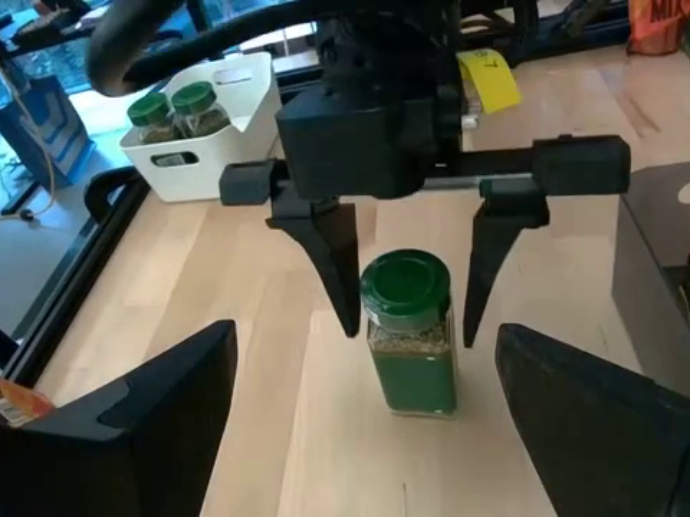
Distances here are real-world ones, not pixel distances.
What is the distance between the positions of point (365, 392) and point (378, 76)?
209 mm

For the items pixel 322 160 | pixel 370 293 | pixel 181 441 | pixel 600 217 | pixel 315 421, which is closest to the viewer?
pixel 181 441

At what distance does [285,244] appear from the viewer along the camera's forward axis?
1.432 ft

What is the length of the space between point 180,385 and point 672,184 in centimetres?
31.9

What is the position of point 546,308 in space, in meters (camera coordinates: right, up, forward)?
(0.139, -0.034, 0.330)

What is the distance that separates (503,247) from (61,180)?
2.945 m

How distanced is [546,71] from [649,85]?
0.105m

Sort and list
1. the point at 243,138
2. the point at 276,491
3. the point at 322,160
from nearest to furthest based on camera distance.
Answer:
the point at 322,160, the point at 276,491, the point at 243,138

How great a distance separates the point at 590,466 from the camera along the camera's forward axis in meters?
0.077

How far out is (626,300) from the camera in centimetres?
29.9

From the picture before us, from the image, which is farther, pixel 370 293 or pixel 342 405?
pixel 342 405

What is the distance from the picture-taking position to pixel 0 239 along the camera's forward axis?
2332 mm

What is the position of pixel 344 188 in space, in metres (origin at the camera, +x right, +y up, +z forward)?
(-0.001, 0.025, 0.169)

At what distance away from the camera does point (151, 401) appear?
0.065 m

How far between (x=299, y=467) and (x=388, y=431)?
6.0cm

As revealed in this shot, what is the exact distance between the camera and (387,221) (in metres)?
0.427

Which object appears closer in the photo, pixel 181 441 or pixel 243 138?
pixel 181 441

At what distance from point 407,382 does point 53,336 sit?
337 mm

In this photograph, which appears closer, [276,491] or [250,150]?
[276,491]

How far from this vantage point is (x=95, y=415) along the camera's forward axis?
0.060m

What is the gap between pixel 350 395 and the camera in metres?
0.314

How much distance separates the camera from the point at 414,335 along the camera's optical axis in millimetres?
233

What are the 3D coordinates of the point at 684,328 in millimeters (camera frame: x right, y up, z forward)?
(145, -30, 208)
